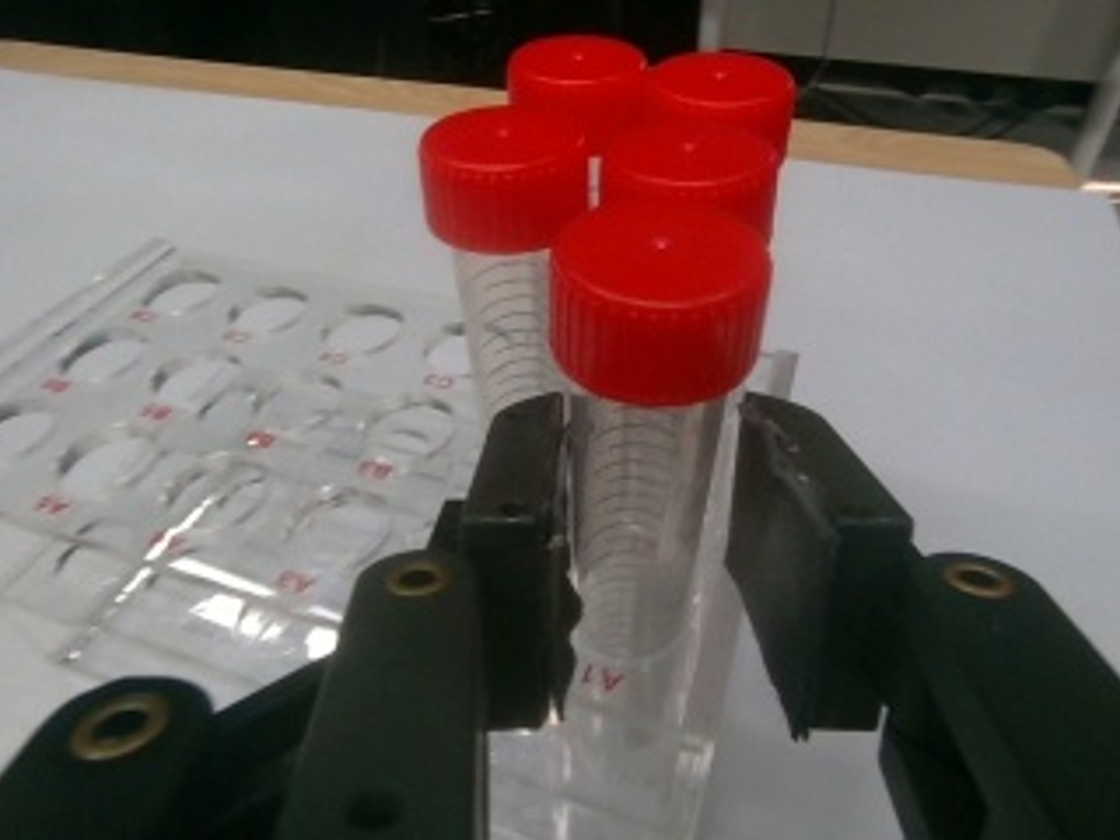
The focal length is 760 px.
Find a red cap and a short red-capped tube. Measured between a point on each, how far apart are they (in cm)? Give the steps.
Red cap: pixel (663, 271), depth ≈ 6.0 cm
Short red-capped tube: pixel (705, 85), depth ≈ 10.3 cm
Difference in the image plane ≈ 3.5 cm
Depth difference = 10.3 - 6.0 = 4.3 cm
Straight-line distance = sqrt(difference in the image plane^2 + depth difference^2) = sqrt(3.5^2 + 4.3^2) = 5.5 cm
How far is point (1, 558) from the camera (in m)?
0.209
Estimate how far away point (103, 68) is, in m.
0.551
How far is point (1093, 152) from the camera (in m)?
1.403
